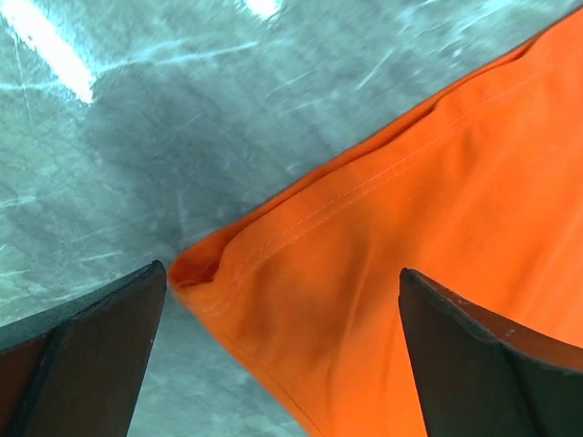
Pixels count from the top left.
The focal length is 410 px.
How far away from the viewer does pixel x=489, y=262 sit? In centimetres, please.
=> About 20.7 cm.
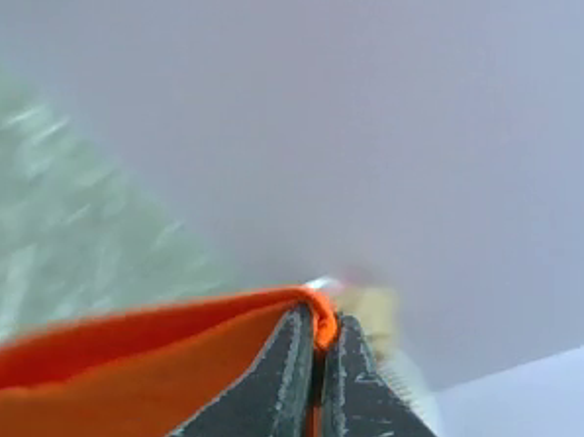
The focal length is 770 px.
How far away from the viewer does pixel x=193, y=14 sit? In centimetres, please.
=> About 73.5 cm.
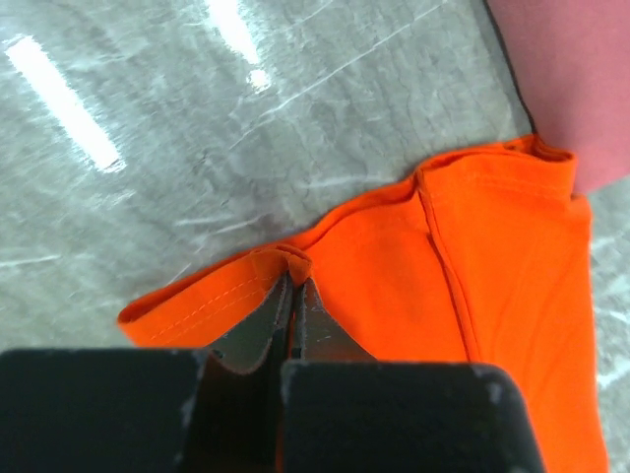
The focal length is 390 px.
How far away from the viewer does pixel x=369, y=224 sit? In centimetres, please.
=> About 18.1 cm.
